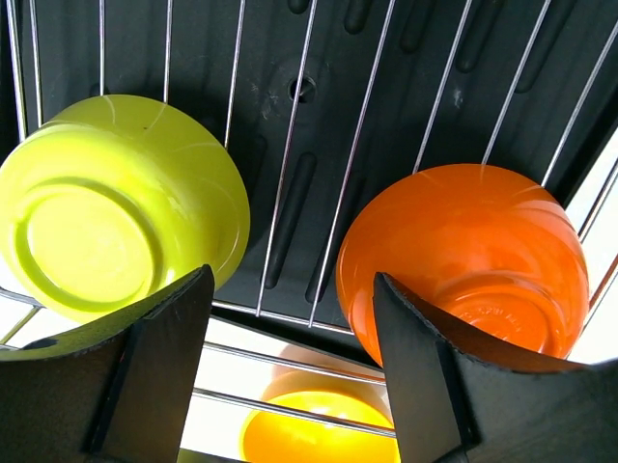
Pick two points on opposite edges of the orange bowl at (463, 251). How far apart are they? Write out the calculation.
True size: about 10.5 cm
Edges: (336, 268), (584, 257)
Size in the image = sqrt((584 - 336)^2 + (268 - 257)^2) = 248 px
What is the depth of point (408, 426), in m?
0.098
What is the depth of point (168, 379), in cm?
10.5
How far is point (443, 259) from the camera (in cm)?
14.3
